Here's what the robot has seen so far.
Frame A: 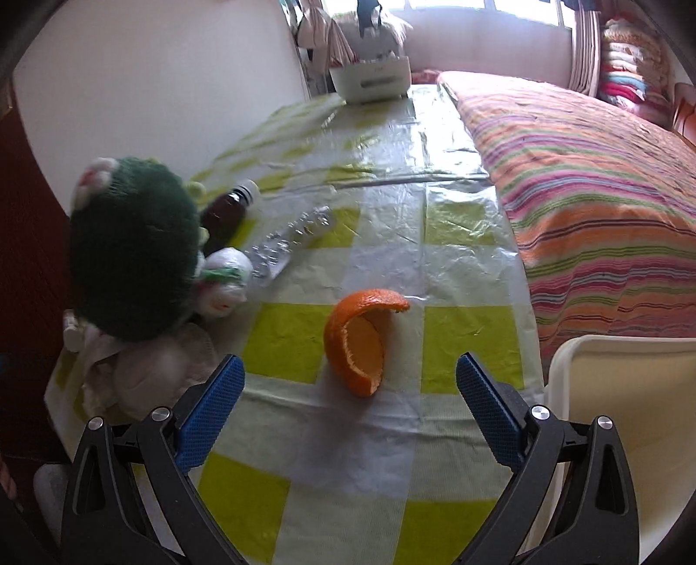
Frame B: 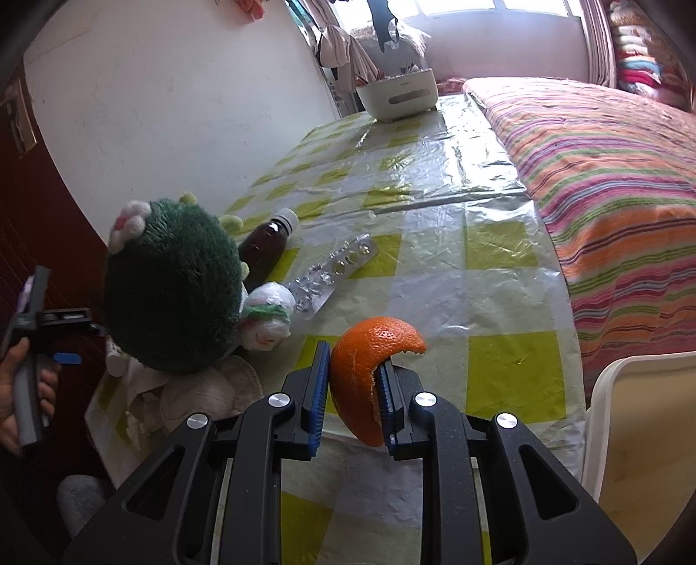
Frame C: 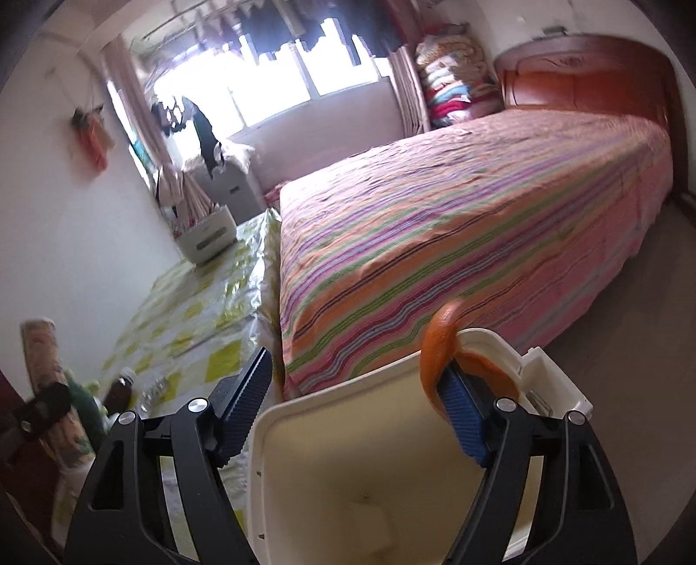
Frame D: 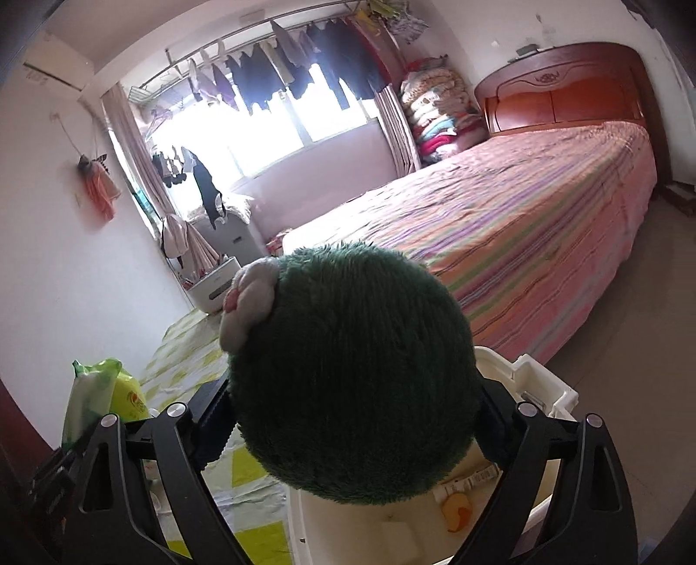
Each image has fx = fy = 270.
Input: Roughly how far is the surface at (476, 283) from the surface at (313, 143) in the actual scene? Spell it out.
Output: two hundred sixty-one centimetres
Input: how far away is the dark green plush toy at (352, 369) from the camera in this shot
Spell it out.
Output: seven centimetres
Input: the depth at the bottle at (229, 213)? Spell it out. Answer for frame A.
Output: twenty-four centimetres
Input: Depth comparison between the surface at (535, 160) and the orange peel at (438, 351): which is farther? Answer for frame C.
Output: the surface at (535, 160)
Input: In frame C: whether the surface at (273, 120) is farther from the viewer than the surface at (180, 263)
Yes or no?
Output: yes
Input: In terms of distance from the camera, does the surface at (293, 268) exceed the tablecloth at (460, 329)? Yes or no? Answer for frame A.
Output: yes
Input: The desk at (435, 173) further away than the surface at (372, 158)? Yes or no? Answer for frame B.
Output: no
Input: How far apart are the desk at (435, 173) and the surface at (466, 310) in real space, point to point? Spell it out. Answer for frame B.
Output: twenty-one centimetres
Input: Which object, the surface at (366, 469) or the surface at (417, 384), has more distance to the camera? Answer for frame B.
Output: the surface at (366, 469)
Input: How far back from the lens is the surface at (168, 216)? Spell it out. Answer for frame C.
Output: one hundred forty-six centimetres
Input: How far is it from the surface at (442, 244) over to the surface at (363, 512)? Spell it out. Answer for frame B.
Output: nineteen centimetres
